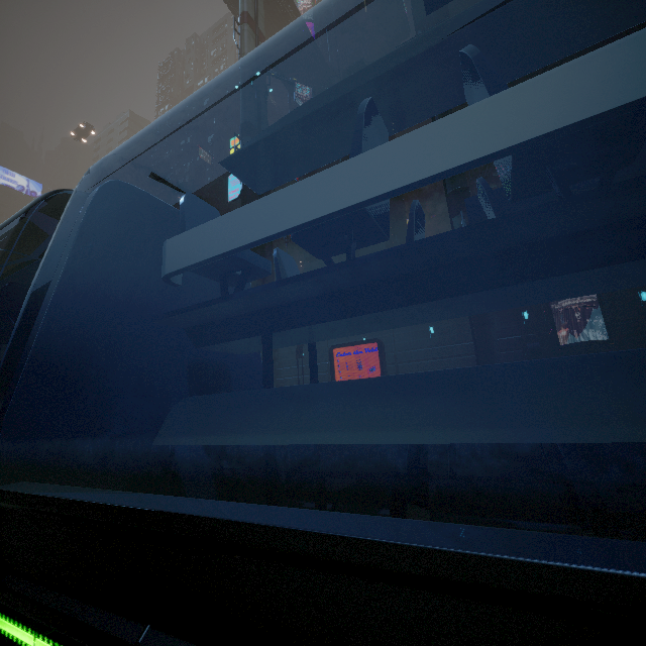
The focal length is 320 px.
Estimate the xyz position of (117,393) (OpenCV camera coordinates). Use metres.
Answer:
(-1.75, 0.60, 2.75)

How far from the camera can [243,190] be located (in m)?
18.3

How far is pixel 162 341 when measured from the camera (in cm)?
321

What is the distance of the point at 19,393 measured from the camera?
2.20m

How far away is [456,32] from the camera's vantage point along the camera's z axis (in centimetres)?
222

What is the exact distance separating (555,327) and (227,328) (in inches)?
928

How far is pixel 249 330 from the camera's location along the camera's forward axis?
2.59m

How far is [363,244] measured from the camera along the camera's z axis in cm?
217

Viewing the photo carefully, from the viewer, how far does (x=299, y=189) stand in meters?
1.58

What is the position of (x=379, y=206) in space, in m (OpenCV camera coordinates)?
(0.34, -0.71, 1.98)

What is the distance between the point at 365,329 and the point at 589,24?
103 inches

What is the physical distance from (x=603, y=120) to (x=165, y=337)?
11.2ft

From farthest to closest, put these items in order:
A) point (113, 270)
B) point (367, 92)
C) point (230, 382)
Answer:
point (230, 382) > point (113, 270) > point (367, 92)

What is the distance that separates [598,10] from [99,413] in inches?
182

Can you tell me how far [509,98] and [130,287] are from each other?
3124 mm

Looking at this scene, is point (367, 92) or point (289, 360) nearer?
point (367, 92)

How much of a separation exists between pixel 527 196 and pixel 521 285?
1.58 feet

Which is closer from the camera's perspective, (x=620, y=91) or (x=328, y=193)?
(x=620, y=91)

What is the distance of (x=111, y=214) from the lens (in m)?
2.98

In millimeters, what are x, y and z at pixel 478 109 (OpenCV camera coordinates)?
(587, -804, 1216)

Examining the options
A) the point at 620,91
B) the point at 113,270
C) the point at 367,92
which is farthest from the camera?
the point at 113,270

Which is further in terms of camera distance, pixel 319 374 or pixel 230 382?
pixel 319 374

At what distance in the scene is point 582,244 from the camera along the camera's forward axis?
159 centimetres
